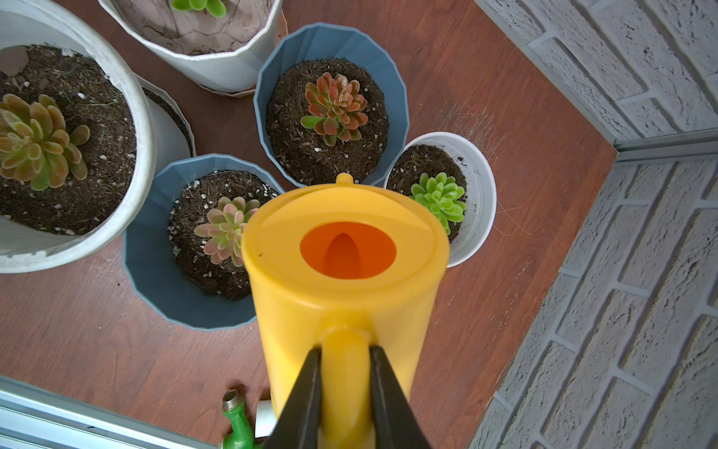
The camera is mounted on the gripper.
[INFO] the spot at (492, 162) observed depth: 41 centimetres.
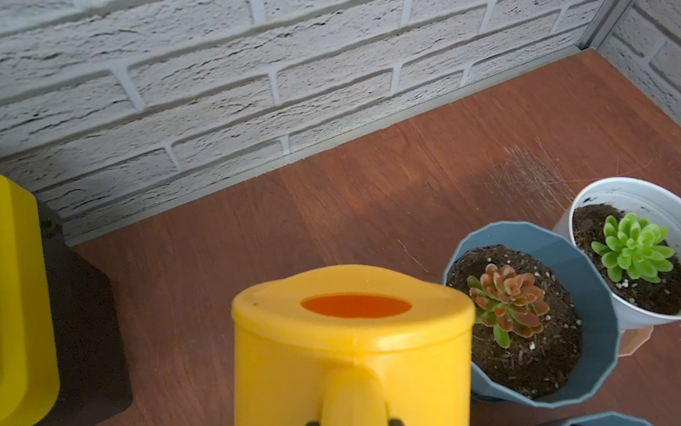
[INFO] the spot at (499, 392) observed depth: 23 centimetres.
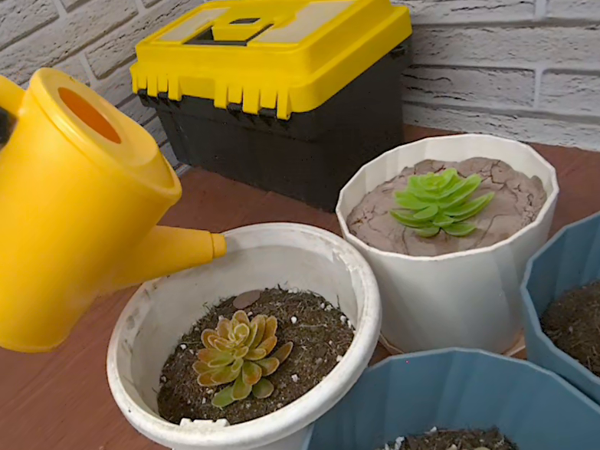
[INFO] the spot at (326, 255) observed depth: 35 centimetres.
